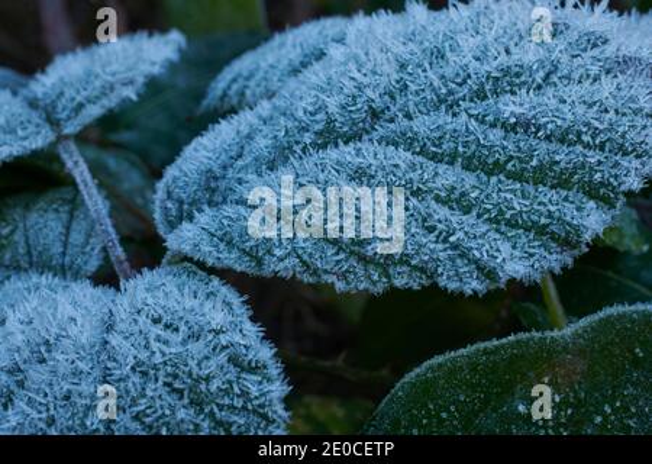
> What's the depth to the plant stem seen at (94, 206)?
about 24.9 cm
